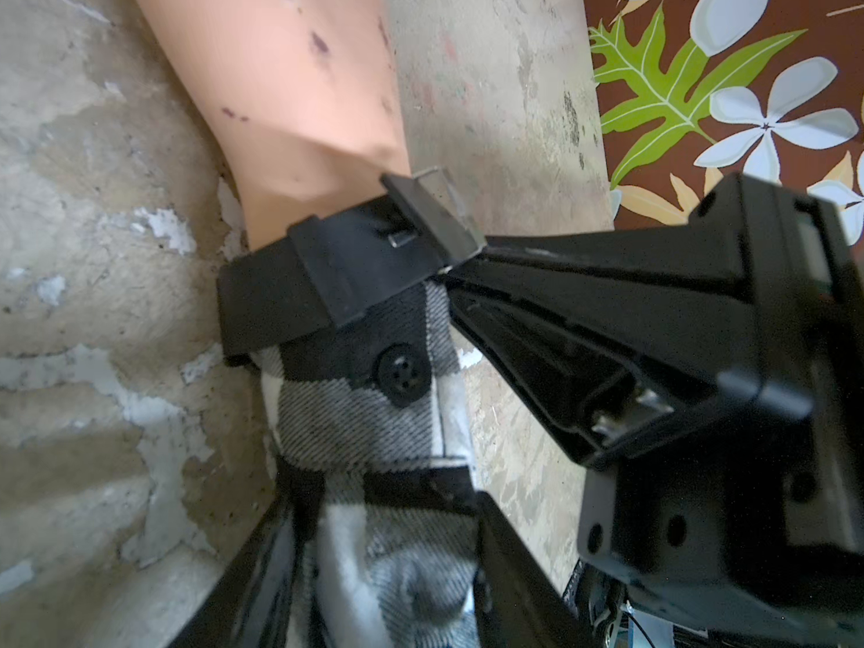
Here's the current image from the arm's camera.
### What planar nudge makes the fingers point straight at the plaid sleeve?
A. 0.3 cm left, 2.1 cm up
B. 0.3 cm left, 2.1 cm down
A.

